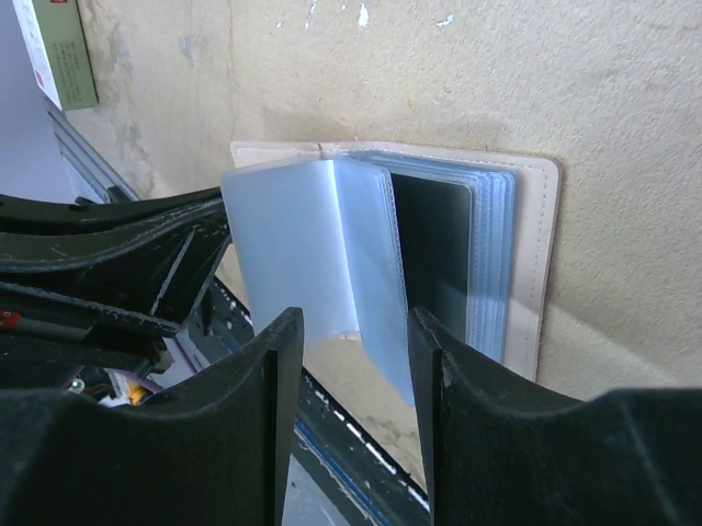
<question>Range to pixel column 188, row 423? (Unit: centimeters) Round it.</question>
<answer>Estimated at 5 cm.</answer>
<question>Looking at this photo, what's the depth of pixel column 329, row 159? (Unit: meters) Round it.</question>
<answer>The depth is 0.17 m.</answer>
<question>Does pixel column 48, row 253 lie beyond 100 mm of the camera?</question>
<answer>yes</answer>
